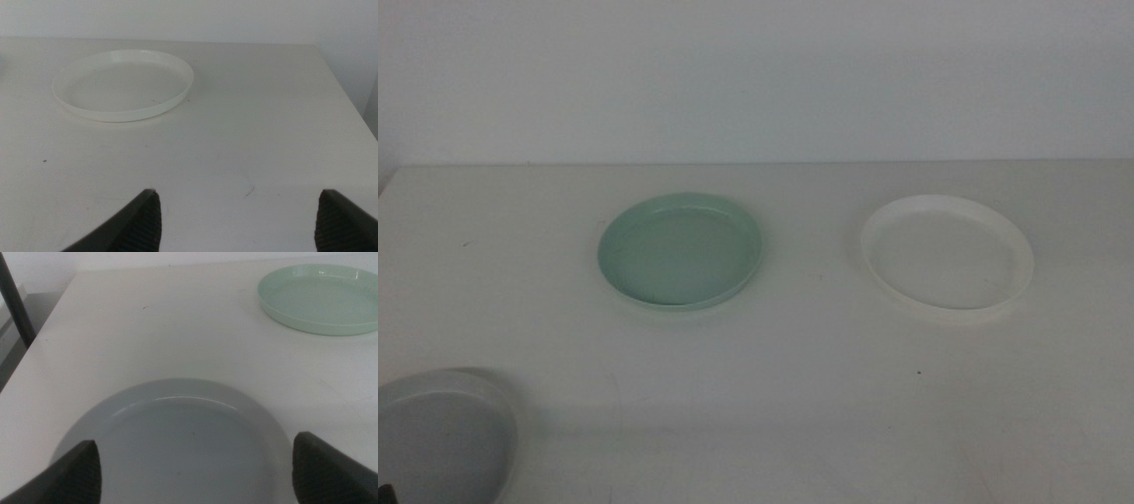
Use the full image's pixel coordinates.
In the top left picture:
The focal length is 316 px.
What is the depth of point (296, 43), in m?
0.61
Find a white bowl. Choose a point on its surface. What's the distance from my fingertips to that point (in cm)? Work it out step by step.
Where the fingertips would meet: pixel (241, 209), depth ~ 11.9 cm
White bowl: pixel (123, 83), depth ~ 46.9 cm
Forward = object depth - fingertip depth = 46.9 - 11.9 = 35.0 cm
Right of the fingertips ~ -15.5 cm
Down from the fingertips ~ -9.3 cm
Total distance = sqrt(forward**2 + right**2 + down**2) = sqrt(35.0**2 + (-15.5)**2 + (-9.3)**2) = 39.4 cm
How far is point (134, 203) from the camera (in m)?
0.10
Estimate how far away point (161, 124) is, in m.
0.39
